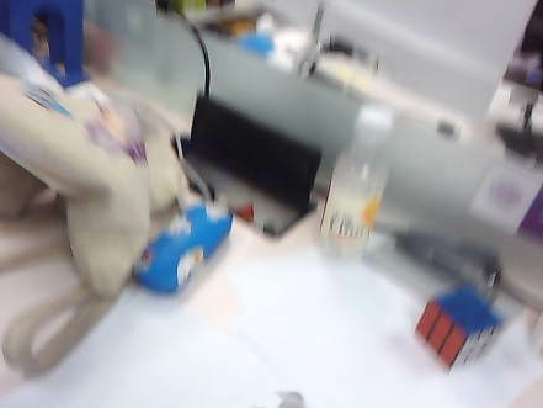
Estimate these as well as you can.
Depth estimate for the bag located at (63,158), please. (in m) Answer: 0.478 m
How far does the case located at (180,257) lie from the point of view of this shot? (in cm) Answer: 62.5 cm
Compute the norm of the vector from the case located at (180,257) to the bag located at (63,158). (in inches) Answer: 7.6 in
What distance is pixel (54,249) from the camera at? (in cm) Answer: 64.8 cm
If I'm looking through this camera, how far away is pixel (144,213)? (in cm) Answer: 58.2 cm
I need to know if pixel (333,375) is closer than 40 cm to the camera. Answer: no
